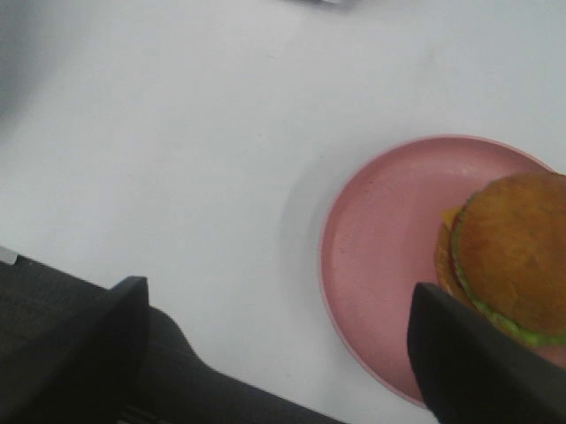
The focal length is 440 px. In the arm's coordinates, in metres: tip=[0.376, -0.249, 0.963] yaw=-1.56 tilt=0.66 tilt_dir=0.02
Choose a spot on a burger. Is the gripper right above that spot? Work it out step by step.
Burger: pixel (500, 256)
Where the gripper would land: (278, 323)
Error right in the picture ≈ 0.128 m
Error up in the picture ≈ 0.037 m
Picture right, in the arm's axes = (cos(yaw), sin(yaw)) = (cos(-1.56), sin(-1.56)) = (0.011, -1.000)
Picture up, in the arm's axes = (-sin(yaw), cos(yaw)) = (1.000, 0.011)
Move = error right × picture right + error up × picture up = 0.128 × (0.011, -1.000) + 0.037 × (1.000, 0.011) = (0.038, -0.128) m
New position = tip + move = (0.376, -0.249) + (0.038, -0.128) = (0.414, -0.377) m
Distance to move = √(0.038² + (-0.128)²) = 0.134 m
Lined up (within 0.02 m)? 0.134 ≥ 0.02, so no
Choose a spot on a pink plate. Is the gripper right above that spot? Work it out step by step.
Pink plate: pixel (384, 221)
Where the gripper would land: (278, 323)
Error right in the picture ≈ 0.084 m
Error up in the picture ≈ 0.077 m
Picture right, in the arm's axes = (cos(yaw), sin(yaw)) = (cos(-1.56), sin(-1.56)) = (0.011, -1.000)
Picture up, in the arm's axes = (-sin(yaw), cos(yaw)) = (1.000, 0.011)
Move = error right × picture right + error up × picture up = 0.084 × (0.011, -1.000) + 0.077 × (1.000, 0.011) = (0.078, -0.083) m
New position = tip + move = (0.376, -0.249) + (0.078, -0.083) = (0.454, -0.332) m
Distance to move = √(0.078² + (-0.083)²) = 0.114 m
Lined up (within 0.02 m)? 0.114 ≥ 0.02, so no
